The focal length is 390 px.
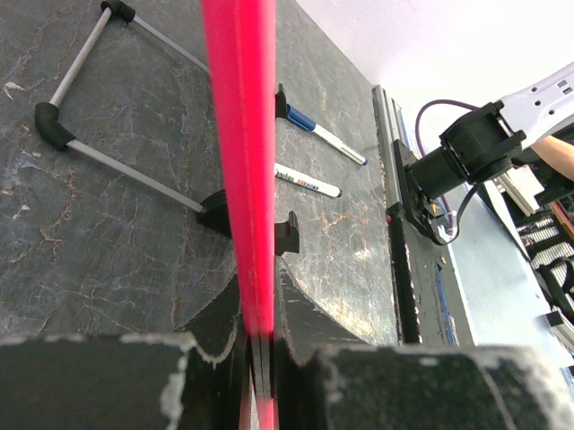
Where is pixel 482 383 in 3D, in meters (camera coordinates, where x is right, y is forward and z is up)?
(0.017, 0.034, -0.015)

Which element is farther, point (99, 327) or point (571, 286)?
point (571, 286)

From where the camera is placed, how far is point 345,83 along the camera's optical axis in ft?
2.099

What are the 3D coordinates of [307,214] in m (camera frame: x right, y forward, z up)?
(0.017, 0.336, 0.000)

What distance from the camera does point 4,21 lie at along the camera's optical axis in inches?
8.05

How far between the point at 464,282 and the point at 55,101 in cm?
53.2

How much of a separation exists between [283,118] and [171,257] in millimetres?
236

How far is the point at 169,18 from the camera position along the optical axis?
1.086 ft

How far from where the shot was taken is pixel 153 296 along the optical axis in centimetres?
18.9

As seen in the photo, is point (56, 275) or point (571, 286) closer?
point (56, 275)

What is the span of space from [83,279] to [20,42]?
140 mm

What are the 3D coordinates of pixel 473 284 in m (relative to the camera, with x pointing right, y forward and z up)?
(0.269, 0.574, -0.101)

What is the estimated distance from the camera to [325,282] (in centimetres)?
30.4

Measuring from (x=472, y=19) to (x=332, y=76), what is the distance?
12.71 inches

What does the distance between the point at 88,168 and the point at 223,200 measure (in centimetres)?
7.8

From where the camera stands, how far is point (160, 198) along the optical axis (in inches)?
8.81

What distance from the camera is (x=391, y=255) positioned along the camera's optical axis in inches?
16.82

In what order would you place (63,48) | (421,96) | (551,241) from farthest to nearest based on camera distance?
(551,241), (421,96), (63,48)

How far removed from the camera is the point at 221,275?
229 mm

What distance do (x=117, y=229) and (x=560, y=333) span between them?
927mm

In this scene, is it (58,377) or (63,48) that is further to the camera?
(63,48)

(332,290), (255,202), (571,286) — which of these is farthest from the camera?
(571,286)

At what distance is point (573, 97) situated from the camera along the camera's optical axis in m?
0.452
